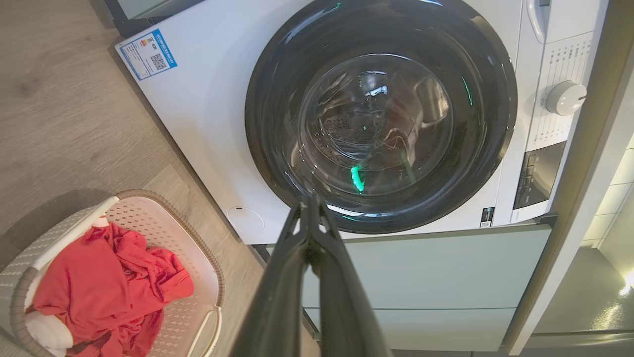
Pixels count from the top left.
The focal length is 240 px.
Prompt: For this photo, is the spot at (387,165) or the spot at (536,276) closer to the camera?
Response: the spot at (387,165)

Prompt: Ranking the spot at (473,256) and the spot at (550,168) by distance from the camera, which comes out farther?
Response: the spot at (473,256)

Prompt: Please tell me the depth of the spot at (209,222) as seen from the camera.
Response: 681 millimeters

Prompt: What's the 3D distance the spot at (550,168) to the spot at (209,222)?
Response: 808 millimeters

